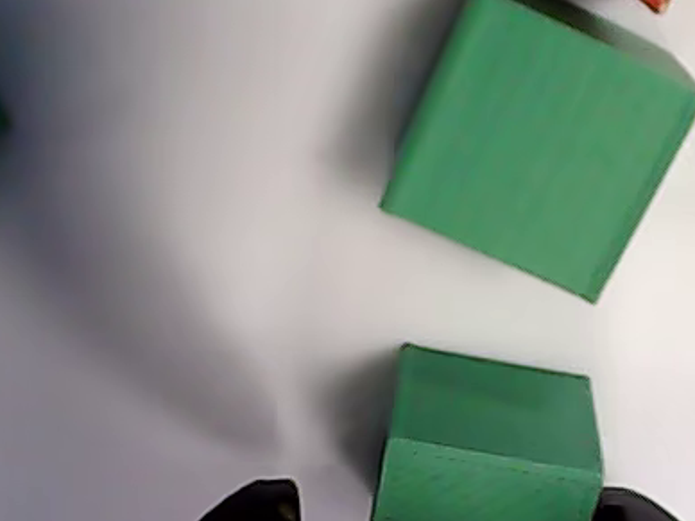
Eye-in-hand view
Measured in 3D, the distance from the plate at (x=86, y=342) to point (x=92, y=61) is 3.3 cm.
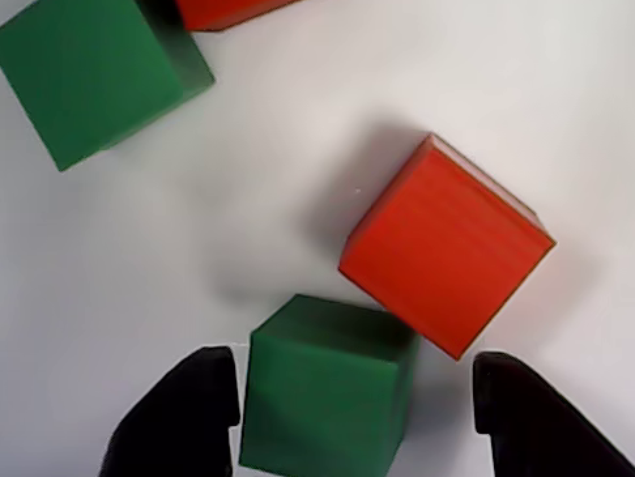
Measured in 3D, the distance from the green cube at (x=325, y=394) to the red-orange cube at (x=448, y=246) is 2.8 cm.
